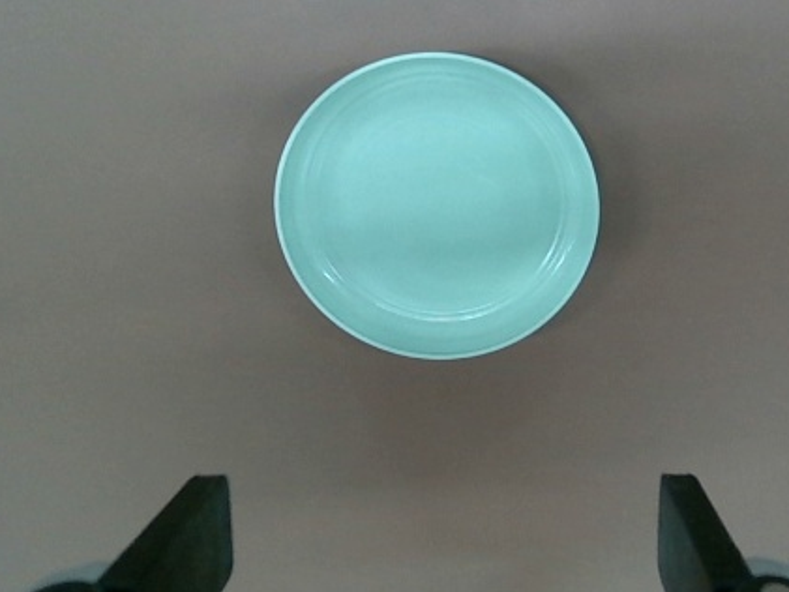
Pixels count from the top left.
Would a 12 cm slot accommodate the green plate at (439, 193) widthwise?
nope

